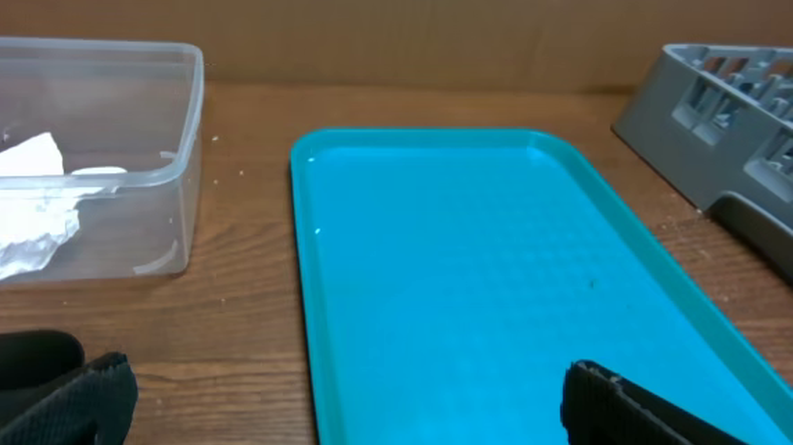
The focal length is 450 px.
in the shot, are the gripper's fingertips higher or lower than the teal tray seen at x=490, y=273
Lower
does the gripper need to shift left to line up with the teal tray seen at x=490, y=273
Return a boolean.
False
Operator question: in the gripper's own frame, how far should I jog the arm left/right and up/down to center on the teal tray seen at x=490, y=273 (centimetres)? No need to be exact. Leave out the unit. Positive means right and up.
11, -12
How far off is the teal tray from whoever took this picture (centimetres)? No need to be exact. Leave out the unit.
35
